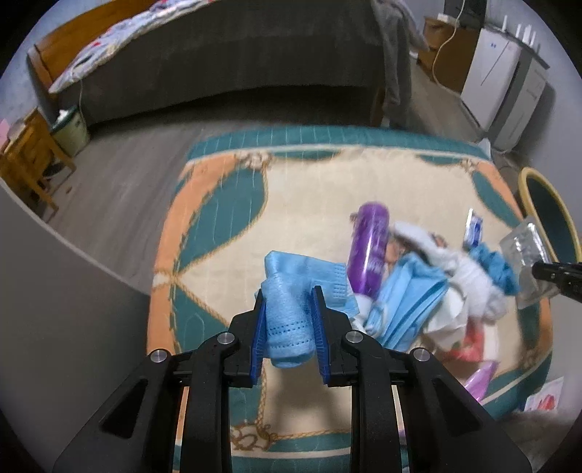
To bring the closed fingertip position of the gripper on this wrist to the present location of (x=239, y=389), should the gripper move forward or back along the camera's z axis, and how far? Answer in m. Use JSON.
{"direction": "forward", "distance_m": 0.020}

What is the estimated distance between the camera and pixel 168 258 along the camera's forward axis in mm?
208

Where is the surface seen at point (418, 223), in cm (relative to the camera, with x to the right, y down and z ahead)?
(14.2, -1.8, 22.0)

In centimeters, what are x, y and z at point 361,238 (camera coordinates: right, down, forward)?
(6.0, -0.1, 18.7)

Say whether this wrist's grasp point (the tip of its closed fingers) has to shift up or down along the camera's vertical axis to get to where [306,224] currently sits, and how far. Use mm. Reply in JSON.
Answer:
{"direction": "up", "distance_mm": 50}

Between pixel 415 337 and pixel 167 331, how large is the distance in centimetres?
22.6

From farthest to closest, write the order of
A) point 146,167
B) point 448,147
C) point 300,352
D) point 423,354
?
1. point 146,167
2. point 448,147
3. point 300,352
4. point 423,354

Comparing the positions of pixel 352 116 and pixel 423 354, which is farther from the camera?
pixel 352 116

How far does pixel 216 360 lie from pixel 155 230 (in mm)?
553

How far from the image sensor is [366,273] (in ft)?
0.56

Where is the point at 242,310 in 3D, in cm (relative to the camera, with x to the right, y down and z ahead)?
(-4.2, 6.1, 18.5)

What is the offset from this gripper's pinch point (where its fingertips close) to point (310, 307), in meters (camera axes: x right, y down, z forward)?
(0.010, -0.001, -0.023)

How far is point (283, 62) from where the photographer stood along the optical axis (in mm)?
531

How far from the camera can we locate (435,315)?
0.15 m

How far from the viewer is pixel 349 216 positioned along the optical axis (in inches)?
8.97

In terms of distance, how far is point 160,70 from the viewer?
1.883ft

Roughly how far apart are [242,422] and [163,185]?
0.64 m

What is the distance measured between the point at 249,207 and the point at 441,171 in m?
0.26

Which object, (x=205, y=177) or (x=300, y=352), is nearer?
(x=300, y=352)

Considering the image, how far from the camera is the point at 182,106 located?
81.5cm

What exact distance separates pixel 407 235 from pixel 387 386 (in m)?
0.18

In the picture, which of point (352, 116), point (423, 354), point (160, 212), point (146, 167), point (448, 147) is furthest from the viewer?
point (352, 116)

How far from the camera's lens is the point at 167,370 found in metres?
0.06

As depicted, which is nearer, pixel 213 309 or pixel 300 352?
pixel 300 352

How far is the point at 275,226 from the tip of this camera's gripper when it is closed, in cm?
10.7

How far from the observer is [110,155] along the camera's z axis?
710 millimetres

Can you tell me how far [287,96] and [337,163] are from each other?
71.8 cm
